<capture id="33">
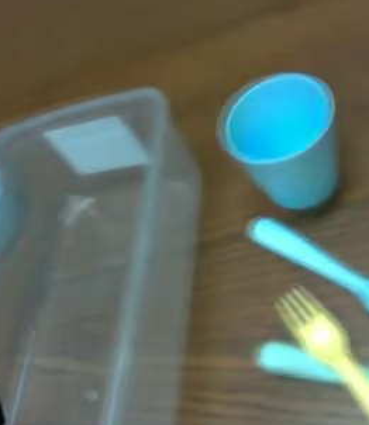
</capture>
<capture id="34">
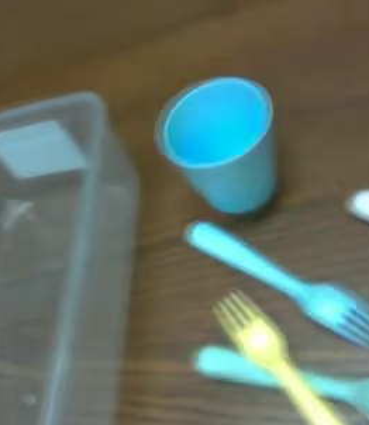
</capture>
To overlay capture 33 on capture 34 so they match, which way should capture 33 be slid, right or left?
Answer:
left
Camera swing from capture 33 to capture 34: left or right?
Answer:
right
